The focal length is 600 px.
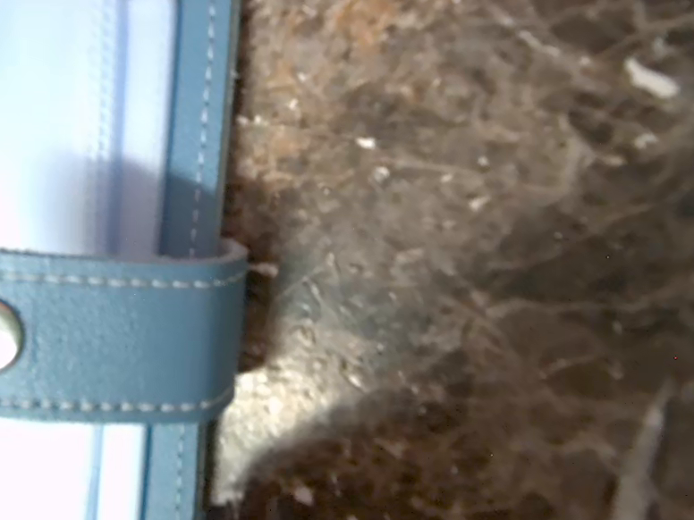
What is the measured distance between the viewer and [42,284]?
0.250 feet

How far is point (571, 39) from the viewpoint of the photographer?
8.0 cm

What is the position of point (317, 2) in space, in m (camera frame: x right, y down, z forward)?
(-0.005, -0.036, 0.086)

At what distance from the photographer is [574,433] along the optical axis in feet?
0.287

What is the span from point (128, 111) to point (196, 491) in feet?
0.189

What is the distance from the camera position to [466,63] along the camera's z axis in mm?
83

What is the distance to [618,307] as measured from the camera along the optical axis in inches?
3.30

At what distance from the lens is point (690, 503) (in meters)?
0.086

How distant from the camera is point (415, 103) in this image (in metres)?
0.085

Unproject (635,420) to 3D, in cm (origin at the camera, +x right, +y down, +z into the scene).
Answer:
(3.5, 1.8, 8.5)

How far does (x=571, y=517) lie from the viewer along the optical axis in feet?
0.293

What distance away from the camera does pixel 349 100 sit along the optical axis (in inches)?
3.45

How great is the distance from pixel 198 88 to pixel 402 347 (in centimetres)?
4.6

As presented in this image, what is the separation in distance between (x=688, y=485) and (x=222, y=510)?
0.199ft

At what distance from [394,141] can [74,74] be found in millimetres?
49

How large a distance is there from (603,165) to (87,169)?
2.83 inches

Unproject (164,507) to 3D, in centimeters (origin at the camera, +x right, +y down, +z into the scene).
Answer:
(-3.0, 3.7, 9.8)

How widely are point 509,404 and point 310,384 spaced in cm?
2.8
